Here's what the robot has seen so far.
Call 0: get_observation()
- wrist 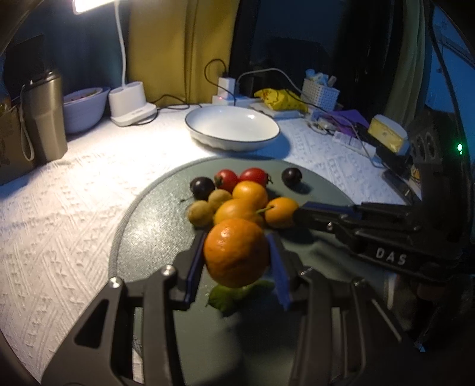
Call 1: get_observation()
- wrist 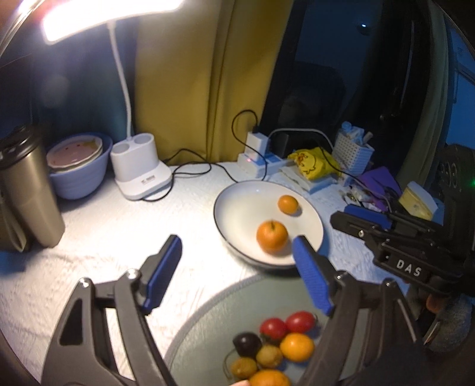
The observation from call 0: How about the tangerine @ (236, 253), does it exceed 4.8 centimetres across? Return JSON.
{"estimate": false}
